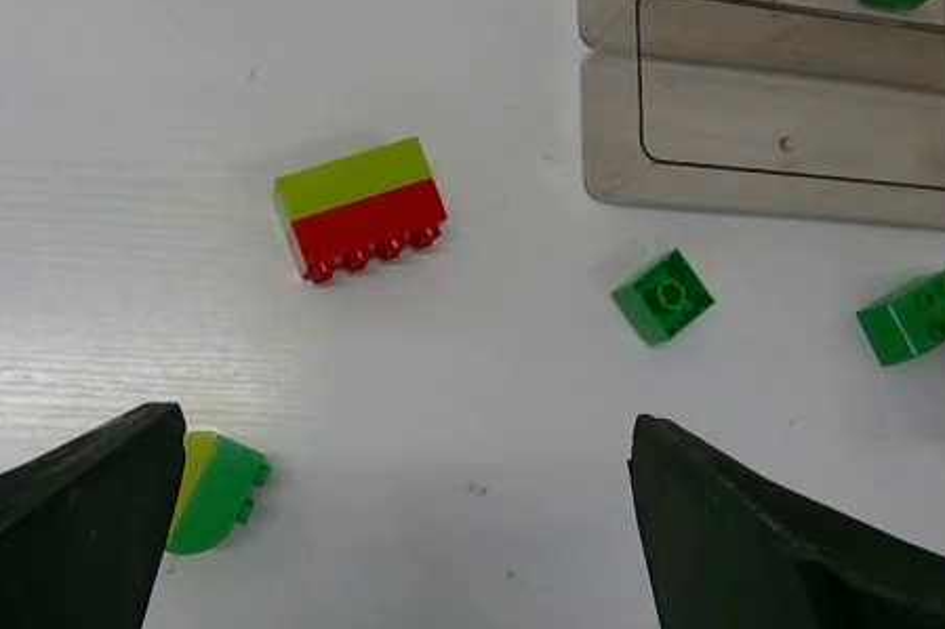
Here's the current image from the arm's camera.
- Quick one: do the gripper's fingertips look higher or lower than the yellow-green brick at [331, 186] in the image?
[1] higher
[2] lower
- 2
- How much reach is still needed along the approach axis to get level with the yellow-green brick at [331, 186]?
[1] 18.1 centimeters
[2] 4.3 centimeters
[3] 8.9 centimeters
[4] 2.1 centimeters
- 1
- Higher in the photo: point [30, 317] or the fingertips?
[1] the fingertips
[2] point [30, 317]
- 2
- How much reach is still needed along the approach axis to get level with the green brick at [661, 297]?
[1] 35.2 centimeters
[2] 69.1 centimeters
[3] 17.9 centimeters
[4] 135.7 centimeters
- 3
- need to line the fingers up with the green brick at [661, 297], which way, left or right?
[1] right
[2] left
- 1
